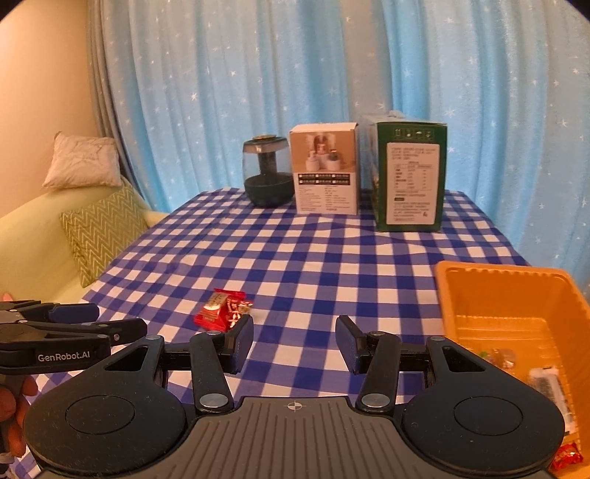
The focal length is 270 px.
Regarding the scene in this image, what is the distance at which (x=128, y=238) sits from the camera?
110.9 centimetres

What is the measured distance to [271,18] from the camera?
2.016 ft

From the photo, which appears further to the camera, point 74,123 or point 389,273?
point 74,123

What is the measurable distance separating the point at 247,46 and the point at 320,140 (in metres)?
0.54

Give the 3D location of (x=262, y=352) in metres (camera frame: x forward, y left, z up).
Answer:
(0.296, 0.035, -0.109)

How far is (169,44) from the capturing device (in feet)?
2.63

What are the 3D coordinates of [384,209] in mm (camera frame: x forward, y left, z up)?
(469, -161, 81)

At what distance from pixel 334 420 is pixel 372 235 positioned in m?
0.45

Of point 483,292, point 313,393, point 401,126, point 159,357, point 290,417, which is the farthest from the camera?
point 401,126

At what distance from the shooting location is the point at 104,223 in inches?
40.44

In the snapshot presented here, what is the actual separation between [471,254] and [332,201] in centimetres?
29.8

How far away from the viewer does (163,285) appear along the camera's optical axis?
419 mm

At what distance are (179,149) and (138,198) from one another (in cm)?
38.3

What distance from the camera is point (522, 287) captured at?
0.26m

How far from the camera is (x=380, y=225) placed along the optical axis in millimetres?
487

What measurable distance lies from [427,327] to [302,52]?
79.3 cm

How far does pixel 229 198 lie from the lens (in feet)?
2.44

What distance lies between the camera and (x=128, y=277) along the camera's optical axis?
45.1 cm

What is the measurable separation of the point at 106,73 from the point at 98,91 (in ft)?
0.44

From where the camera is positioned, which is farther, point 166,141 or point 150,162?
point 150,162

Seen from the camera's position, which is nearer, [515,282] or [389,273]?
[515,282]

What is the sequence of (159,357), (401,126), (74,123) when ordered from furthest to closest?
(74,123)
(401,126)
(159,357)

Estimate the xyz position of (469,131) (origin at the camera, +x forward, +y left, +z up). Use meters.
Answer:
(0.560, -0.457, 0.322)
